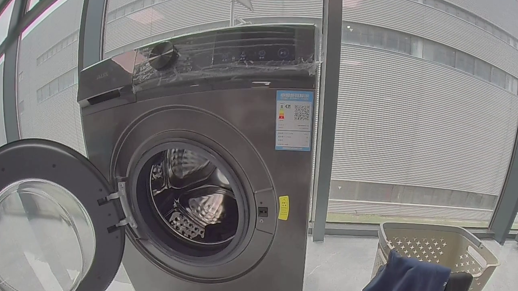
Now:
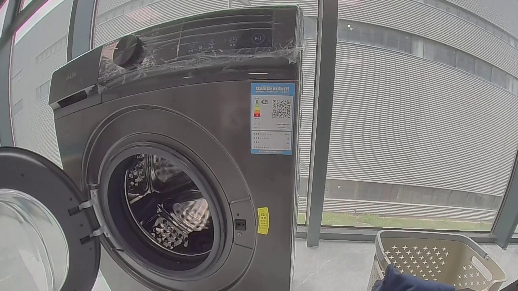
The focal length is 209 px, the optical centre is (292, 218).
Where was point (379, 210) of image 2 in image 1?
[380, 207]
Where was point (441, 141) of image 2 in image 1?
[439, 141]
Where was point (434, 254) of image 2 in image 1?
[432, 244]
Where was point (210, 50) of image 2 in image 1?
[241, 60]
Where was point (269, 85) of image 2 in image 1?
[292, 92]
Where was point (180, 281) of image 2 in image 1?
[201, 267]
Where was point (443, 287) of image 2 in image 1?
[440, 268]
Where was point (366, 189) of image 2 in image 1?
[368, 187]
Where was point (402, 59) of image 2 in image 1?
[402, 60]
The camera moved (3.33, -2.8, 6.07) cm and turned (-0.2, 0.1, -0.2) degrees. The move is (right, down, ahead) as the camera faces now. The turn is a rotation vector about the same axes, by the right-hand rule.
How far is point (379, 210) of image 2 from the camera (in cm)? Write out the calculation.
In image 1: (380, 207)
Lens distortion: small
Corrected for the turn = (380, 207) rotated by (0.2, -0.1, 0.2) degrees = (380, 207)
Shift in y = 207 − 210 = -3 px, too small to triangulate
Depth ≈ 123.9 cm
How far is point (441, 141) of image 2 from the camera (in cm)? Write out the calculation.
In image 1: (439, 141)
Lens distortion: too large to triangulate
Depth ≈ 103.0 cm
